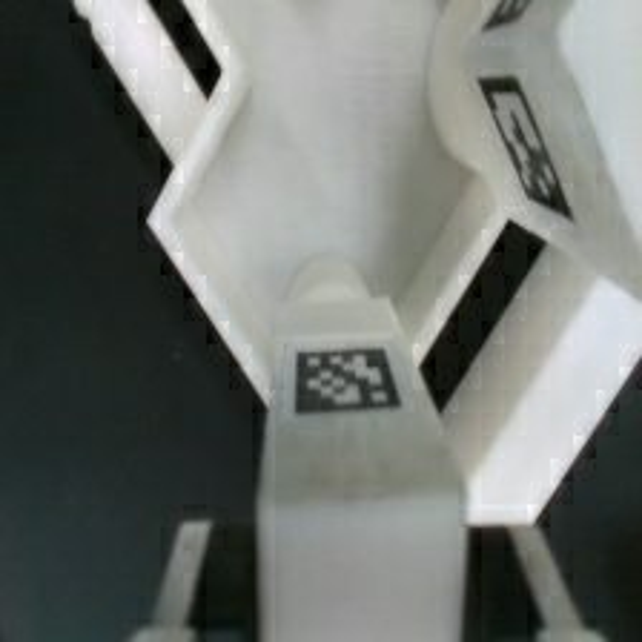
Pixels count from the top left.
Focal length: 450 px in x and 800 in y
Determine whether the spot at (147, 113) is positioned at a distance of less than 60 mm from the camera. no
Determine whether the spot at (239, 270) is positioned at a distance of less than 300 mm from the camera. yes
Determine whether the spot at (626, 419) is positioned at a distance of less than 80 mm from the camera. no
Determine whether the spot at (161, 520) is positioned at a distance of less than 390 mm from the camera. yes
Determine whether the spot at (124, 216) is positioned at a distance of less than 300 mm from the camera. yes
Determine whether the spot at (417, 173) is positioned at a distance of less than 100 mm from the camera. no
